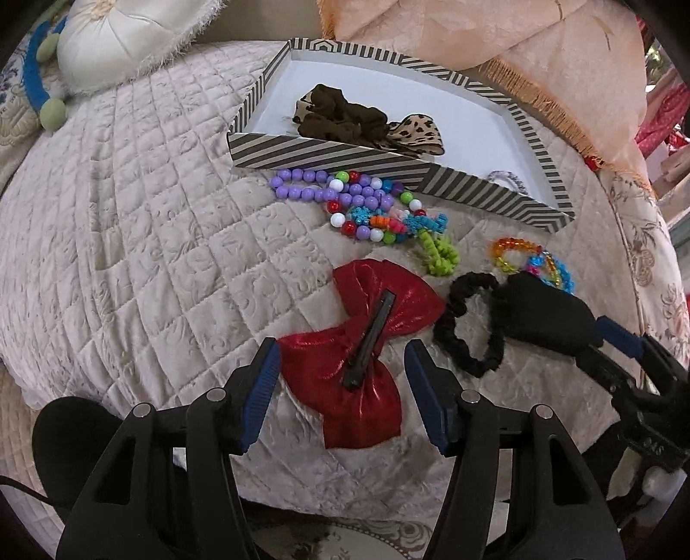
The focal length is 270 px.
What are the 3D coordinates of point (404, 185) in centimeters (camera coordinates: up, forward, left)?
(7.6, 19.6, -4.9)

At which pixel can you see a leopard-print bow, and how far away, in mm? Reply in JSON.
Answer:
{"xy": [345, 116], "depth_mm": 167}

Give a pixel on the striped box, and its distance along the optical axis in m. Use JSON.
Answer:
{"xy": [327, 157], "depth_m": 0.171}

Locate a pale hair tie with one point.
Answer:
(509, 178)

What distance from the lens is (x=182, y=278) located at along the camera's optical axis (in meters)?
0.146

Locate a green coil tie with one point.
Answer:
(439, 252)

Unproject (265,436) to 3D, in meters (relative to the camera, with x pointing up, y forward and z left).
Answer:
(-0.085, 0.126, 0.042)

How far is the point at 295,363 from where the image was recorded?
125mm

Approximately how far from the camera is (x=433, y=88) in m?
0.282

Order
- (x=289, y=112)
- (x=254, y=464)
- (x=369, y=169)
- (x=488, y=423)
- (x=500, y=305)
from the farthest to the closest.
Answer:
(x=289, y=112) → (x=369, y=169) → (x=500, y=305) → (x=254, y=464) → (x=488, y=423)

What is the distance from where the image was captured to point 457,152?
231mm

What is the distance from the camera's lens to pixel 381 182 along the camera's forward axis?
186mm

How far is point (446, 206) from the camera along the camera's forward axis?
203 millimetres

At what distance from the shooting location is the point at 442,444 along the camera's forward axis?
6.4cm

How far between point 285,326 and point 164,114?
0.901ft

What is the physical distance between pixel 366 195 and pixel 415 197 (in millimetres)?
44

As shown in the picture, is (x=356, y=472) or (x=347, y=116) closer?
(x=356, y=472)

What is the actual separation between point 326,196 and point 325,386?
120 mm

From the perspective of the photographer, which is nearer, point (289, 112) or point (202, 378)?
point (202, 378)

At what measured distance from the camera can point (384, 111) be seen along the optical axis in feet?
0.773

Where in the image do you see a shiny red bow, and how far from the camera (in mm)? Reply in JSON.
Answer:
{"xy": [400, 301], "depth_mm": 146}

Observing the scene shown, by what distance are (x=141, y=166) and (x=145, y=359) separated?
0.564 ft
